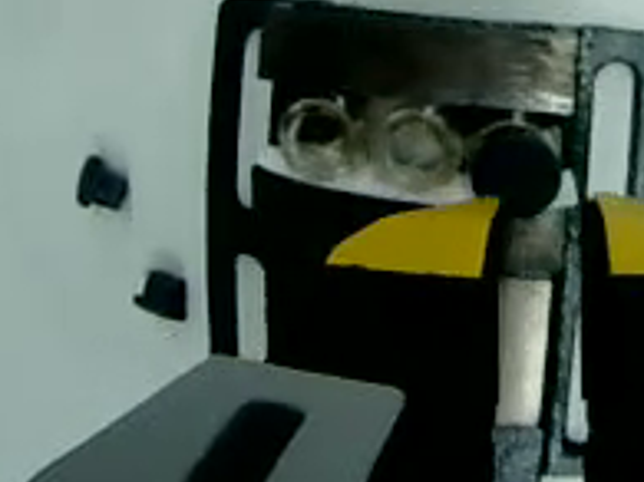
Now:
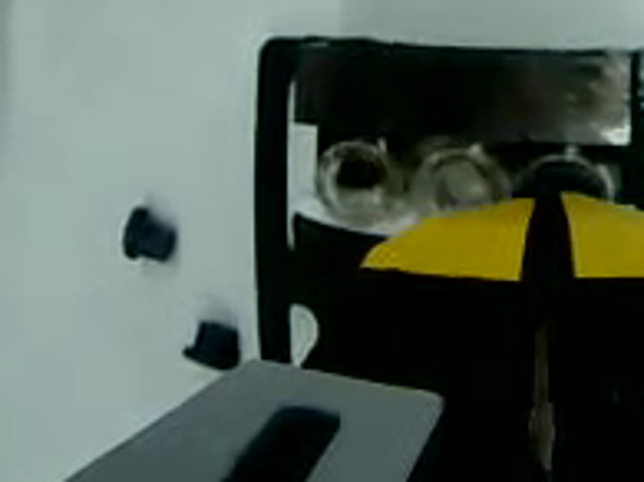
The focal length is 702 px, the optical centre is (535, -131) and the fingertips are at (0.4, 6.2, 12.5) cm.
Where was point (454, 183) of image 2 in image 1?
[408, 142]
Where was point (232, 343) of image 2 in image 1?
[180, 292]
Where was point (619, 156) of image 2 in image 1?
[562, 124]
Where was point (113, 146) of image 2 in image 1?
[65, 94]
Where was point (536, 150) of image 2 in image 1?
[486, 115]
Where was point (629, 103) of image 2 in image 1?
[572, 76]
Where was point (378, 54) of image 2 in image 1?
[335, 16]
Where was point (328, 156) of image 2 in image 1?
[290, 113]
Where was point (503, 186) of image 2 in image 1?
[455, 149]
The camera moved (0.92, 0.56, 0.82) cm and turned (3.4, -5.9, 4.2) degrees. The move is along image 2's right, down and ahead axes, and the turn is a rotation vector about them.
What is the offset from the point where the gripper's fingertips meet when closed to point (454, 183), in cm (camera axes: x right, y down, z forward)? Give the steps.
Match in image 1: (408, 142)
Lens distortion: large, but it has little effect on this depth
With the camera's turn undone = (408, 142) rotated by (-3.4, 5.9, -4.2) degrees = (501, 194)
Shift in x = 501 − 454 = 47 px
Pixels from centre = 501 − 535 = -34 px
Depth = (focal length × move right − pixels from centre × move ahead) / shift = (702 × 0.92 − (-34) × 0.82) / 47 = (645.84 − (-27.88)) / 47 = 673.72 / 47 = 14.3 cm
Right of the camera ≈ -1.8 cm
Down from the camera ≈ 6.9 cm
Offset = (right, down, depth) − fingertips = (-1.8, 6.9, 14.3) − (0.4, 6.2, 12.5) = (-2.2, 0.7, 1.8) cm
Between the fingers? no
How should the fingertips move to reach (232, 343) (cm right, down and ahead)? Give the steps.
Match in image 1: (180, 292)
Lens distortion: too large to triangulate
Estimated depth ≈ 16.8 cm
Right of the camera ≈ -9.5 cm
Down from the camera ≈ 14.9 cm
Offset = (right, down, depth) − fingertips = (-9.5, 14.9, 16.8) − (0.4, 6.2, 12.5) = (-9.9, 8.7, 4.3) cm
Between the fingers? no
